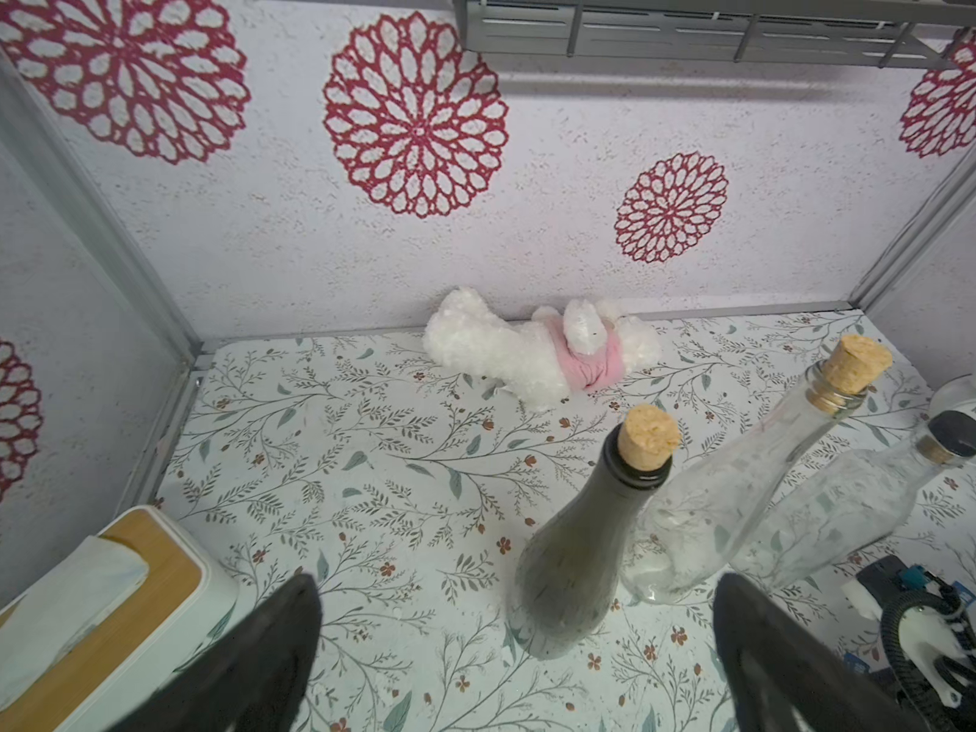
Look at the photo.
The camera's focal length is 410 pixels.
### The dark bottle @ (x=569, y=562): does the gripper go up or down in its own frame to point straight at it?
Down.

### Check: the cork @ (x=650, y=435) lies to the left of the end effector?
No.

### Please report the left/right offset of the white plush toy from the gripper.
Right: 3.7 cm.

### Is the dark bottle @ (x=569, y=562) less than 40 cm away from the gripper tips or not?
Yes.

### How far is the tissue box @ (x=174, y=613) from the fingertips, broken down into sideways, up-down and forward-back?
Left: 29.2 cm; down: 24.5 cm; forward: 15.5 cm.

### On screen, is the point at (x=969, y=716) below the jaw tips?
Yes.

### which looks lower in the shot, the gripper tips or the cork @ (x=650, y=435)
The gripper tips.

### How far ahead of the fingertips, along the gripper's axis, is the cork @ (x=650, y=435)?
About 6.9 cm.

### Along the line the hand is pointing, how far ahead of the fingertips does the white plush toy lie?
About 39.0 cm.

